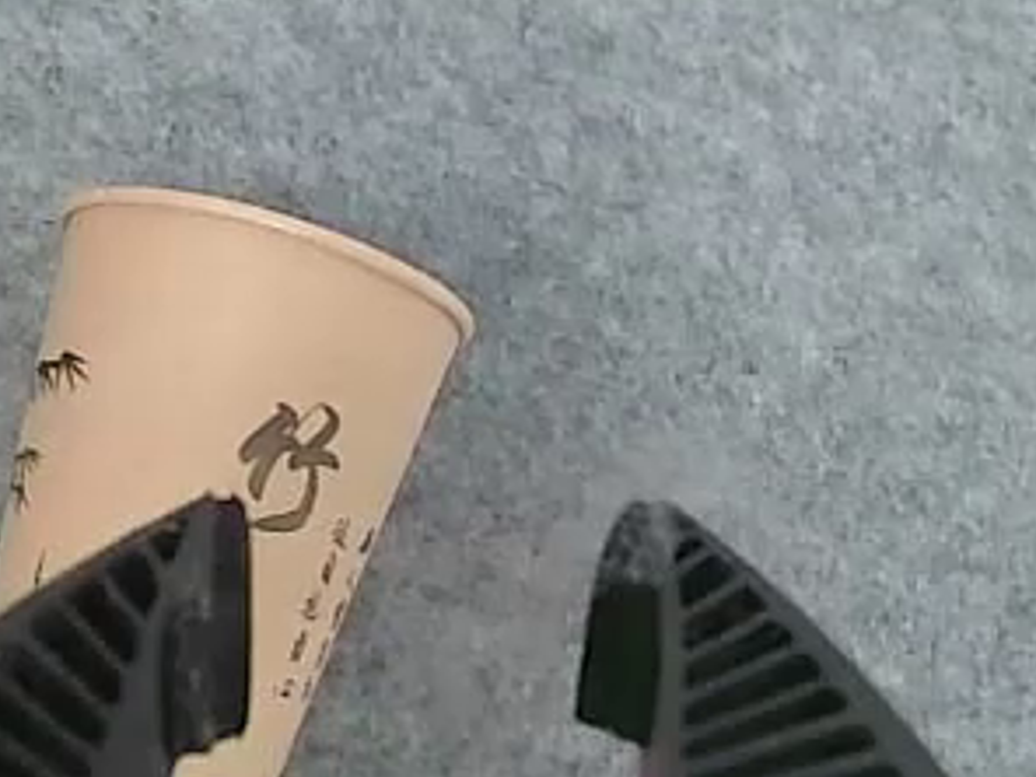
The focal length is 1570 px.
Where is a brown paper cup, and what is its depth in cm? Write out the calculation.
Location: (246, 351)
Opposite edges: (29, 409), (368, 553)
Span in pixels = sqrt((368 - 29)^2 + (553 - 409)^2) = 368 px
Real span ≈ 6.0 cm
Distance = focal length * real span / span in pixels = 1570 * 6.0 / 368 = 25.6 cm
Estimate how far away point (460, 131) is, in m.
0.35
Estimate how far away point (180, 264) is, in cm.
24.6
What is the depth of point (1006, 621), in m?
0.38
